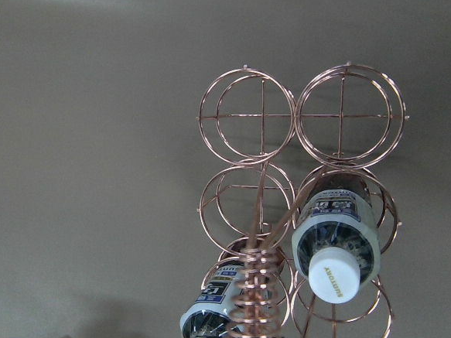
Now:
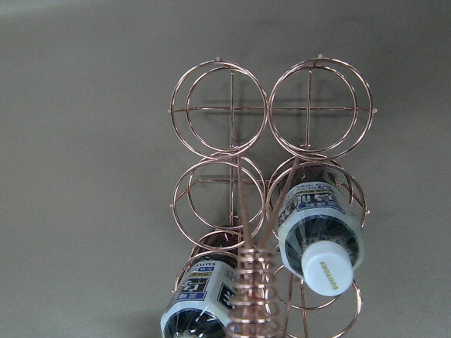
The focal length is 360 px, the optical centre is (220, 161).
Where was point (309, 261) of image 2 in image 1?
moved
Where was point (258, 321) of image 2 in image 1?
moved
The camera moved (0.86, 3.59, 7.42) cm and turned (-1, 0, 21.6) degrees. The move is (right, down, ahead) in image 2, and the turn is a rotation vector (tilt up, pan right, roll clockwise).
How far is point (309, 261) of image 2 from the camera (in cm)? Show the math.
Same point in image 1: it moved, so can't triangulate
Depth by eye ≈ 23.6 cm
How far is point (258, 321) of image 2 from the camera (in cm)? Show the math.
Same point in image 1: it moved, so can't triangulate
Depth by eye ≈ 21.1 cm
